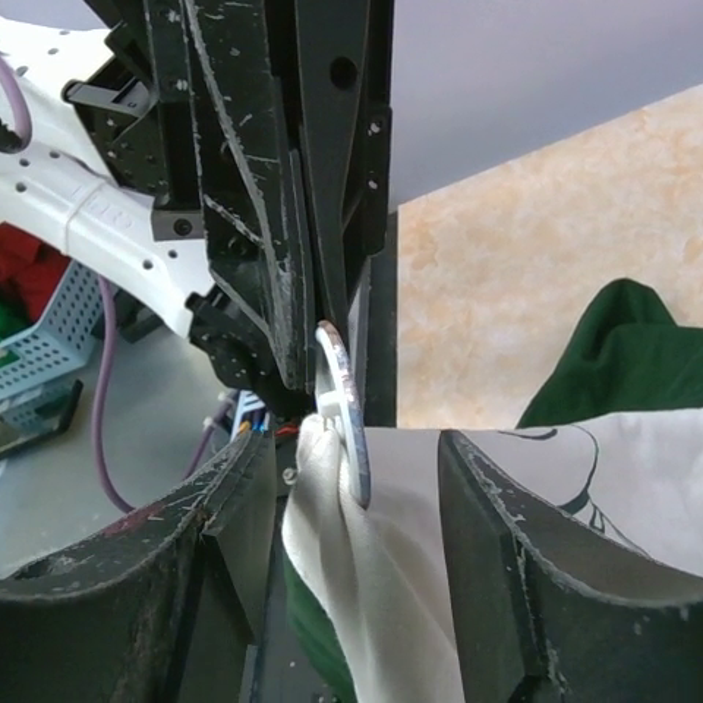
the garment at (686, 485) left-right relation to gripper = right
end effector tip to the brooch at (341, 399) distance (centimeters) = 1.5
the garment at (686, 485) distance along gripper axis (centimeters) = 9.0
